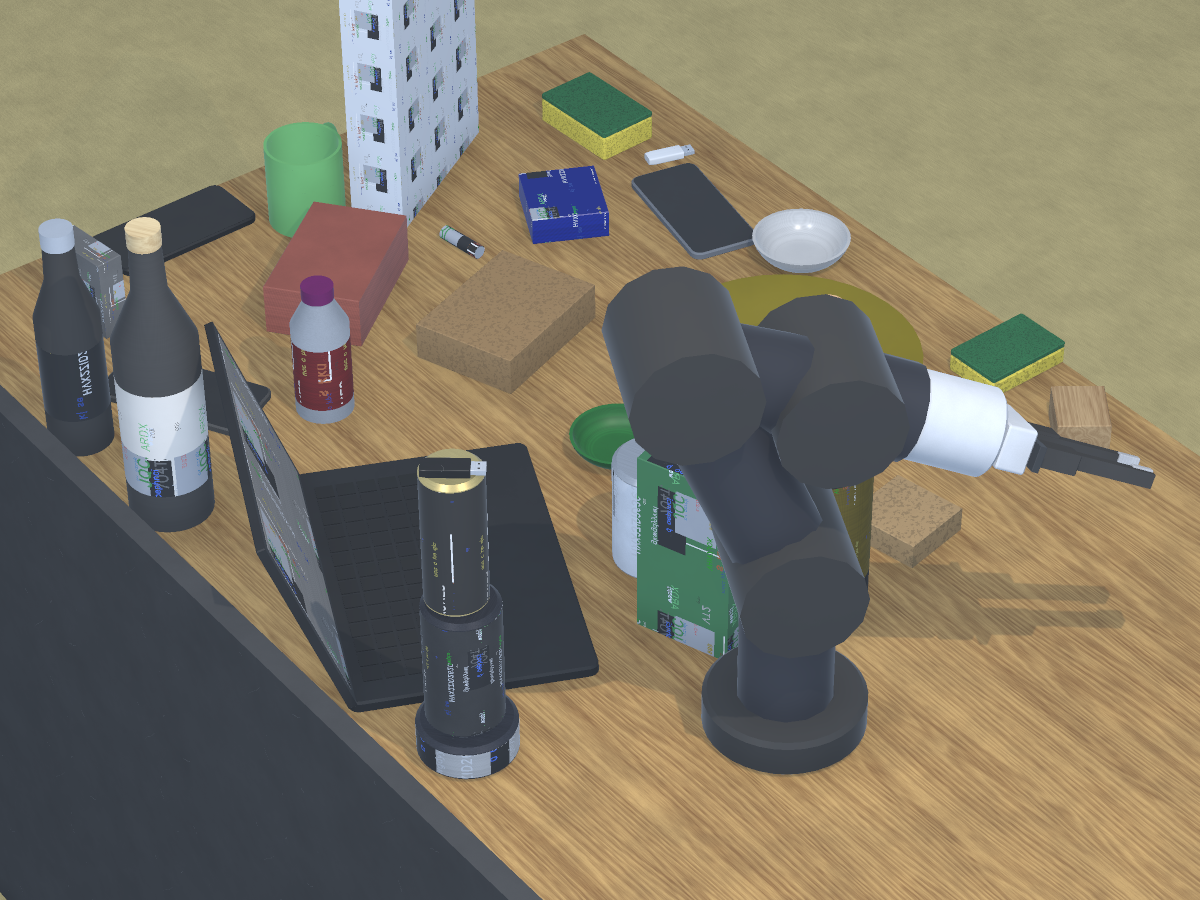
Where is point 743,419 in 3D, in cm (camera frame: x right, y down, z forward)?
(10.7, -2.3, 264.8)

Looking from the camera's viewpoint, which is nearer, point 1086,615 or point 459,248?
point 1086,615

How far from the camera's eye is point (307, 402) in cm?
323.3

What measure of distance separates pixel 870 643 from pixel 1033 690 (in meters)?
0.145

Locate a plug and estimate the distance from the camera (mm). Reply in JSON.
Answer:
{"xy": [668, 154], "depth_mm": 3572}

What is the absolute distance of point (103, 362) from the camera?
3171mm

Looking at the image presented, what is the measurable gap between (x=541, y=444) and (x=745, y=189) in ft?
1.491

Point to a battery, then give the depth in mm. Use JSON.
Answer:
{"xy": [462, 242], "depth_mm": 3447}

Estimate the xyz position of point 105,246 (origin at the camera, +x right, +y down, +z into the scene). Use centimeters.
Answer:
(-46.4, -19.1, 332.0)

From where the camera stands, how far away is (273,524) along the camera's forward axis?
289.7 centimetres

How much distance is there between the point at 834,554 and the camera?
2.757 meters

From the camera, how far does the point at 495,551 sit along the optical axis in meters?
3.081

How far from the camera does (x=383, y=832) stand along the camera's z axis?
2.753 metres

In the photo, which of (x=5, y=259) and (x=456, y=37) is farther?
(x=5, y=259)

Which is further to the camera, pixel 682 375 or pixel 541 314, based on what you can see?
pixel 541 314

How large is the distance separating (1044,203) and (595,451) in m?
1.534

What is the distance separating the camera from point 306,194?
344.2 centimetres

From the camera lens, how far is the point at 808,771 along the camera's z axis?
287.2cm

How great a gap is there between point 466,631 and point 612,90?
3.229 ft
